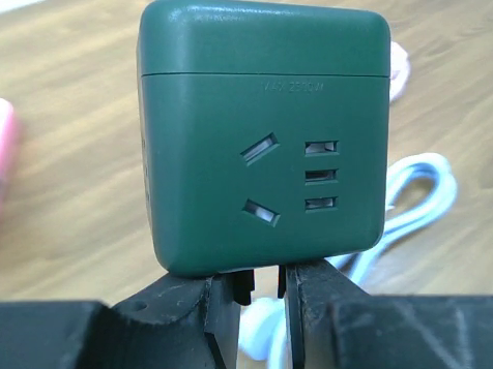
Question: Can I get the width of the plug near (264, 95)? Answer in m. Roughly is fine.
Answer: Around 0.05m, I'd say.

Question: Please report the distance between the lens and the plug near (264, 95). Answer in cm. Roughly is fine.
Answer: Its depth is about 8cm.

